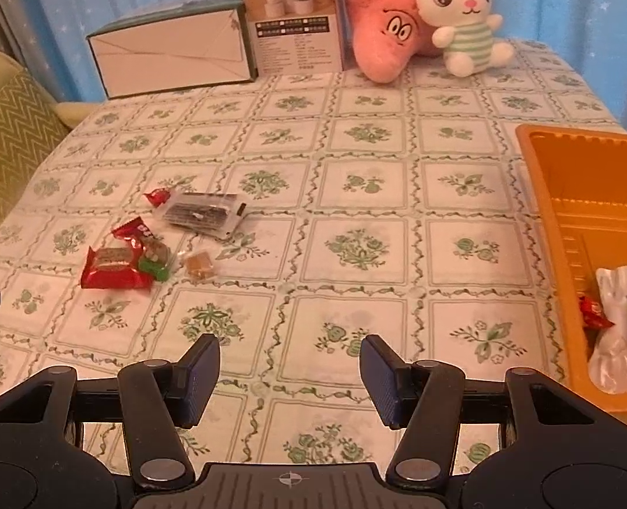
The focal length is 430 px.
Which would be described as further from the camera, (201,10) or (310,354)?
(201,10)

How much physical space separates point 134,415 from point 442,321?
0.27 meters

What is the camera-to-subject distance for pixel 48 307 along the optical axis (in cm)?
35.4

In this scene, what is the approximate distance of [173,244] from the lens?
0.39 metres

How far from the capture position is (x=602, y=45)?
662 millimetres

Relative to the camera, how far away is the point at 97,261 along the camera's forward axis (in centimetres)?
34.3

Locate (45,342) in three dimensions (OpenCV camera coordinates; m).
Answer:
(-0.233, 0.079, 0.326)

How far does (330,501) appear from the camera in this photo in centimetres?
5.3

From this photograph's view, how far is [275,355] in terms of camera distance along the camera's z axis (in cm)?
30.1

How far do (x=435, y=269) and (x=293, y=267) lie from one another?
11.4 cm

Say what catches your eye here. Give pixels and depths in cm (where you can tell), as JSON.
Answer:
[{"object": "orange bin", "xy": [553, 198]}, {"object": "white packet", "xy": [617, 327], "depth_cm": 24.3}, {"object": "clear-wrapped brown sweet", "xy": [199, 265]}, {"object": "big red packet", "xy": [116, 269], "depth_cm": 34.2}]

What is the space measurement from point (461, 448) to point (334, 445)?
77 mm

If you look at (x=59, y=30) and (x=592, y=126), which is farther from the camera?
(x=59, y=30)

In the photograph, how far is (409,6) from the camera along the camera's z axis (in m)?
0.55

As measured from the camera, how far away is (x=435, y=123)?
1.572ft

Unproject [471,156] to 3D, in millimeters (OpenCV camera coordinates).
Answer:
(167, -101, 430)

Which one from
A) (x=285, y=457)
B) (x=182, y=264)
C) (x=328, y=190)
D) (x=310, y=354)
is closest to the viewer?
(x=285, y=457)

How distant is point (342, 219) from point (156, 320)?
183 millimetres
